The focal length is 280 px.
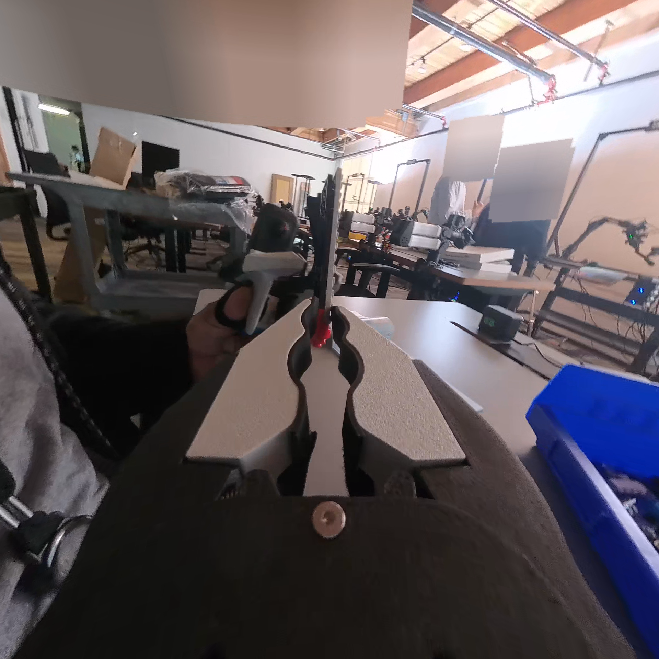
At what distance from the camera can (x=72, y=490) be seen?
0.559 feet

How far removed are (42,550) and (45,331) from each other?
15.3 cm

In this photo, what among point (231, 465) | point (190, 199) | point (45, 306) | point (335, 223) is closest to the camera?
point (231, 465)

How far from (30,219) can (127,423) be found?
7.313ft

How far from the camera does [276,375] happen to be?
87 millimetres

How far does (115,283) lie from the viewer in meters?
2.03

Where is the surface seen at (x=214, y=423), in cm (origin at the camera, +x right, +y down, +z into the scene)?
(-3.0, 2.4, 7.1)

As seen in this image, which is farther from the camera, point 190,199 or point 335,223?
point 190,199

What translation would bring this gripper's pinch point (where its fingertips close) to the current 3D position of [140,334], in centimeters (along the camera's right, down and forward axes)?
(-19.8, 2.0, 13.9)

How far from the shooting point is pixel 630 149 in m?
2.75

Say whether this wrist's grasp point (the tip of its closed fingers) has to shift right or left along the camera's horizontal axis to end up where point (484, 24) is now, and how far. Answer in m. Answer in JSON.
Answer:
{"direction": "right", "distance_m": 1.937}

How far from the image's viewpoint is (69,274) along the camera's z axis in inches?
81.21

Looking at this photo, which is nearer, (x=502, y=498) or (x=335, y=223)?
(x=502, y=498)

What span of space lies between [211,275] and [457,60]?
5.01 m

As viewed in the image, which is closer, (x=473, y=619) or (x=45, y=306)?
(x=473, y=619)

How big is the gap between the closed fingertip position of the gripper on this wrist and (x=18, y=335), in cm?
19.2

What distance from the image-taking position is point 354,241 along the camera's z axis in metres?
2.23

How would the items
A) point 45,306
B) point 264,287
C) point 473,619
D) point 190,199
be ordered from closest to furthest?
point 473,619 < point 264,287 < point 45,306 < point 190,199

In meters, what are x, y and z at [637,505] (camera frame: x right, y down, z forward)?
(0.292, 0.167, 0.263)

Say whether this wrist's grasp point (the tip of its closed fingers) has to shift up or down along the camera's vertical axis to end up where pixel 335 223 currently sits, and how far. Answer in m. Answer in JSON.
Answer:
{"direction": "up", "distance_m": 0.045}

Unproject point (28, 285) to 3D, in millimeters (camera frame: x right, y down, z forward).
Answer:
(-2395, -354, 2201)

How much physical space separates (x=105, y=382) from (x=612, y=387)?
1.699 feet

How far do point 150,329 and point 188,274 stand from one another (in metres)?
2.36

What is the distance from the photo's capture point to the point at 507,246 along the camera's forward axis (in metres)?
1.93

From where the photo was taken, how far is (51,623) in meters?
0.04

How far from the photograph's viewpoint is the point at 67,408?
21.3 cm

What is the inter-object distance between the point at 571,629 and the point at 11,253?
437.9cm
